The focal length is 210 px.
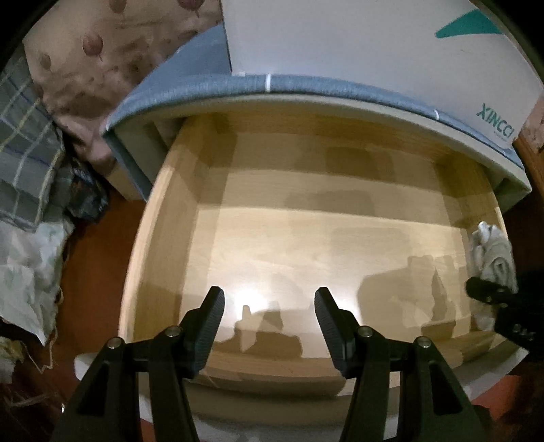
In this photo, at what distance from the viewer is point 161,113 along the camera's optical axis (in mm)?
112

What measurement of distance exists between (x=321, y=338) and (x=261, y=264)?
0.311 feet

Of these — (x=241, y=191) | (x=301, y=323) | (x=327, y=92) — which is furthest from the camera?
(x=241, y=191)

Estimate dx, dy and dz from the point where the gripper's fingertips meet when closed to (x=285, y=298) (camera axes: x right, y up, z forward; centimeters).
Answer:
(1.6, -2.7, 6.2)

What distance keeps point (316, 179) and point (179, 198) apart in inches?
6.16

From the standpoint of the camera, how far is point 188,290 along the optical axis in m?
0.196

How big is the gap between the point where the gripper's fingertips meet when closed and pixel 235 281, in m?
0.077

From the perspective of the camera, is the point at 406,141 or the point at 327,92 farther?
the point at 406,141

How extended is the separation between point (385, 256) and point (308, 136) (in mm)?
189

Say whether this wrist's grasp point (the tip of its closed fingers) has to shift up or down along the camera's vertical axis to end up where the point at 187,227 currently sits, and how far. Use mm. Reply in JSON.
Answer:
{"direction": "up", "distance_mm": 40}

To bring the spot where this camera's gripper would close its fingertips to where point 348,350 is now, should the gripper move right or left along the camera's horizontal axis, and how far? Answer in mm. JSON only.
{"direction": "right", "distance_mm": 31}

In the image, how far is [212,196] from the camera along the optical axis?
0.774 ft

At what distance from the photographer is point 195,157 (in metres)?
0.211

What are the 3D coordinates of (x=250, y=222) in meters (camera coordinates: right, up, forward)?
(-0.019, 0.012, 0.222)

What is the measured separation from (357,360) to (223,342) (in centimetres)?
14.9

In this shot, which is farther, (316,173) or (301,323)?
(316,173)

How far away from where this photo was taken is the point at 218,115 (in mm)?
239

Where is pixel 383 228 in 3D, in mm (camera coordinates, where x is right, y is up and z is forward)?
(133, 5, 215)

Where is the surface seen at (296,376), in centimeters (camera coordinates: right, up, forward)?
(1.7, -8.8, 10.6)

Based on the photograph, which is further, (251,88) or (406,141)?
(406,141)

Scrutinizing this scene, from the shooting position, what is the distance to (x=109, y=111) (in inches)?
16.09

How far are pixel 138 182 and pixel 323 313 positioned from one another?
0.210 metres

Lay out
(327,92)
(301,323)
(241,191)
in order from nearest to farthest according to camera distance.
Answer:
1. (327,92)
2. (301,323)
3. (241,191)

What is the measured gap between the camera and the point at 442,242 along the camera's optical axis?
20.4 centimetres

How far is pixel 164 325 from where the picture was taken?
0.157 m

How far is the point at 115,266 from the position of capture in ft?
1.743

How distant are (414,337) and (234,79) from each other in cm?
28.8
